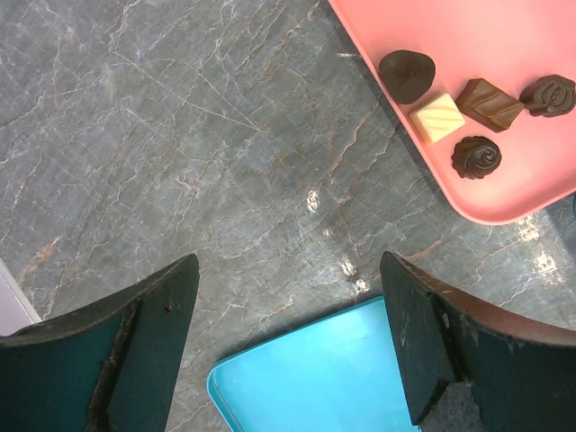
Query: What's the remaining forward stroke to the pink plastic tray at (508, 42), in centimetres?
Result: 14.4 centimetres
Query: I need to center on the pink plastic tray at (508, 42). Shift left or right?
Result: right
